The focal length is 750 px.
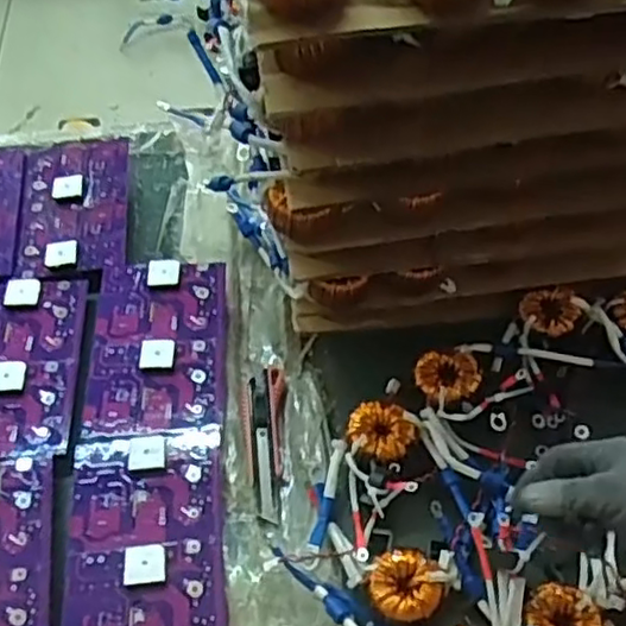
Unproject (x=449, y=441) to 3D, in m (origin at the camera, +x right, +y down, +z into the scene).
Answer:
(0.121, 0.114, 0.656)

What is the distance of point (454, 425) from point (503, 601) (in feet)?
0.55

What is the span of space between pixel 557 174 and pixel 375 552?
0.34m

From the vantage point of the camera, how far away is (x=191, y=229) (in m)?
0.83

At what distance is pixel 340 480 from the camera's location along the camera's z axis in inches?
25.33

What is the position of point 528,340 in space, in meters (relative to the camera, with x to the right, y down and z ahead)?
(0.206, 0.027, 0.714)

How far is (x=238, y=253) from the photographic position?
808 millimetres

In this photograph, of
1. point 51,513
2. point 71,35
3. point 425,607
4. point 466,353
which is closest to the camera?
point 425,607

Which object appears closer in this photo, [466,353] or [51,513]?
[51,513]

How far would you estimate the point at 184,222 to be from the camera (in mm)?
839

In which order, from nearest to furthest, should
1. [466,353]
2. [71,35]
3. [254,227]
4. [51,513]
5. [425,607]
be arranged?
[425,607] < [51,513] < [466,353] < [254,227] < [71,35]

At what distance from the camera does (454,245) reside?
66.9 centimetres

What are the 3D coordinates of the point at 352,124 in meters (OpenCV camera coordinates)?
(0.029, -0.135, 0.553)

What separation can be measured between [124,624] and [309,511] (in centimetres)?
17.4

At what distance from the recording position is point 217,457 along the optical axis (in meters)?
0.66

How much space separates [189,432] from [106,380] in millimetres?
96

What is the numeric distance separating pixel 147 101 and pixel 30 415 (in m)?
0.53

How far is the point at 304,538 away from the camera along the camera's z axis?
63.0 cm

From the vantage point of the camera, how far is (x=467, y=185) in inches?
24.33

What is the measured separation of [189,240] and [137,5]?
0.53 meters

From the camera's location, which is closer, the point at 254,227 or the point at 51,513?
the point at 51,513

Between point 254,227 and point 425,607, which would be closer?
point 425,607

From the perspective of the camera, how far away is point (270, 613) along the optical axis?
1.960ft
